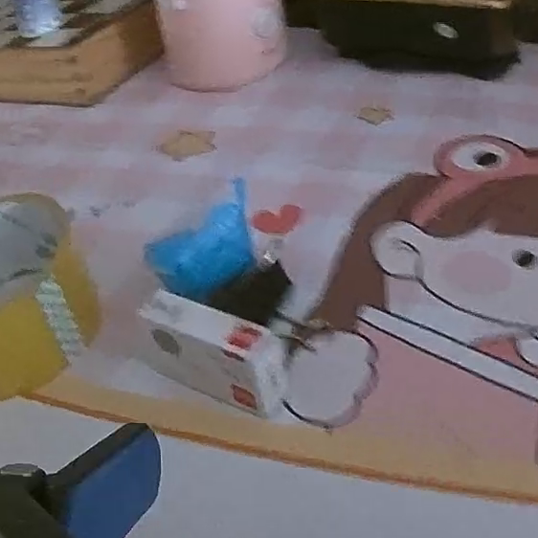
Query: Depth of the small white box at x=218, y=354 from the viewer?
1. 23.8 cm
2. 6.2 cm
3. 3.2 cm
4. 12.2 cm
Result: 1. 23.8 cm
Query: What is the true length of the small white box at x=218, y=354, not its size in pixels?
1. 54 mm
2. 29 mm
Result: 1. 54 mm
